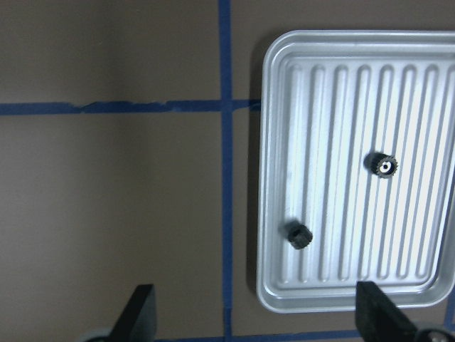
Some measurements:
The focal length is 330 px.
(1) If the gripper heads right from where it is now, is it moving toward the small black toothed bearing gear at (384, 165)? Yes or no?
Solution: Yes
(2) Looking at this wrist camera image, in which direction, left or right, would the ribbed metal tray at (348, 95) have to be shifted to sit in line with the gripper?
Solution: left
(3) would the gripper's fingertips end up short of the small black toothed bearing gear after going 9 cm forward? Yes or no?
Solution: Yes
